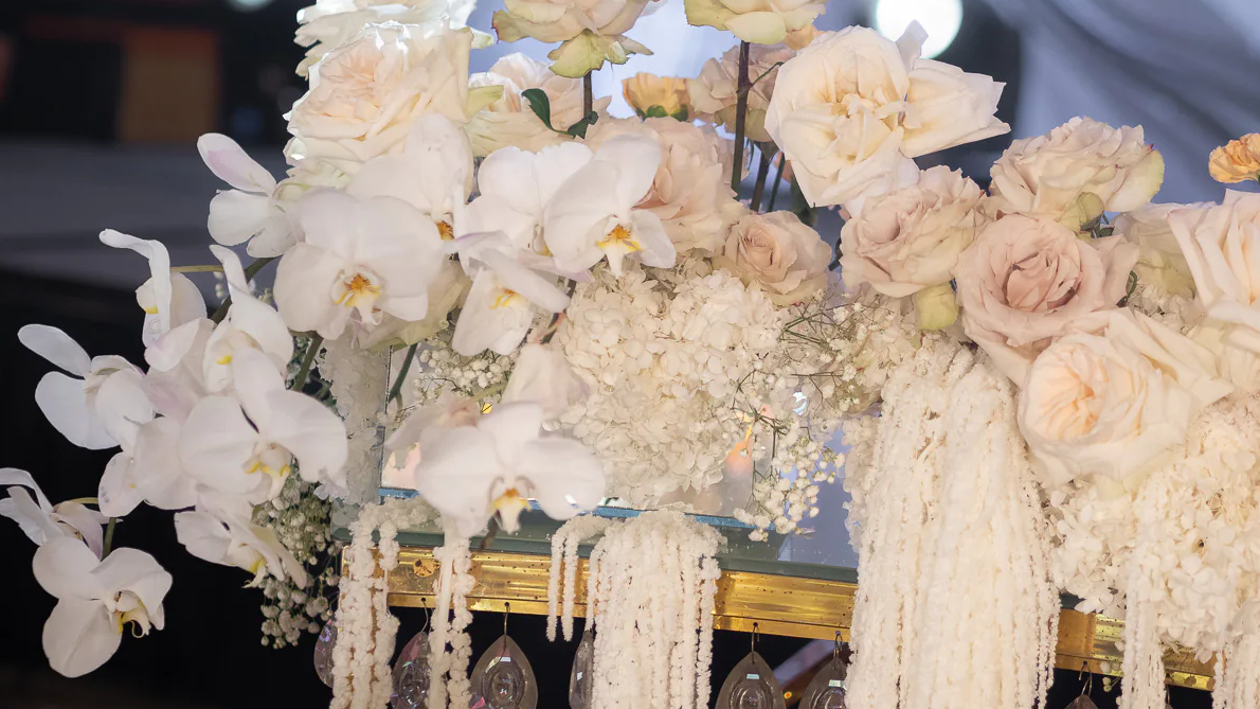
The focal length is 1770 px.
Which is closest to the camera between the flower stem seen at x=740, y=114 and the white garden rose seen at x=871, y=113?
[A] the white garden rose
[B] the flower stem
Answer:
[A] the white garden rose
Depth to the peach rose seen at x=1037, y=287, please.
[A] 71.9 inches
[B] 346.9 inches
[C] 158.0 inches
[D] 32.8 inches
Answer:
[D] 32.8 inches
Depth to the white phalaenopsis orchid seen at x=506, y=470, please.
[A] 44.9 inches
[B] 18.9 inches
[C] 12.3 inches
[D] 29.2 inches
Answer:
[D] 29.2 inches
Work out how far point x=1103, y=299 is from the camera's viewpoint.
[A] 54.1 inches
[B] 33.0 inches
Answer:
[B] 33.0 inches
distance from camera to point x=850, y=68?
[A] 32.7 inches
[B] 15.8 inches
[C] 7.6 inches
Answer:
[A] 32.7 inches
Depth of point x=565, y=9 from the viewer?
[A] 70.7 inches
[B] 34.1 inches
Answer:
[B] 34.1 inches
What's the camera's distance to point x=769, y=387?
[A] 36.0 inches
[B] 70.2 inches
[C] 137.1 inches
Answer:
[A] 36.0 inches
